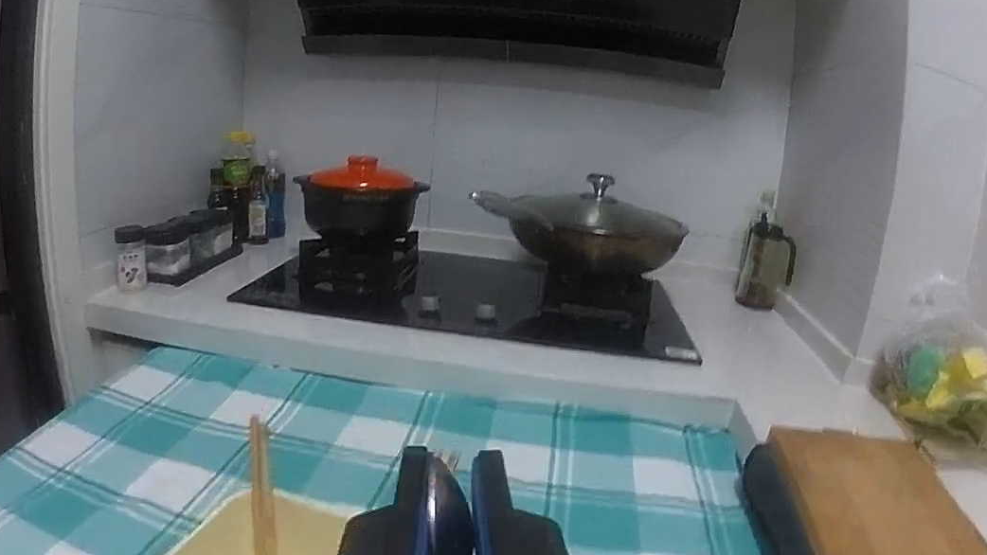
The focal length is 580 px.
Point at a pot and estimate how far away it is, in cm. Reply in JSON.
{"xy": [361, 198], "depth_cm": 95.1}
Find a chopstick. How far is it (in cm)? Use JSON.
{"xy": [266, 545], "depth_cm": 35.9}
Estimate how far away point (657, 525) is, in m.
0.535
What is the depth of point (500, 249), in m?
1.265
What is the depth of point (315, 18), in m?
1.074
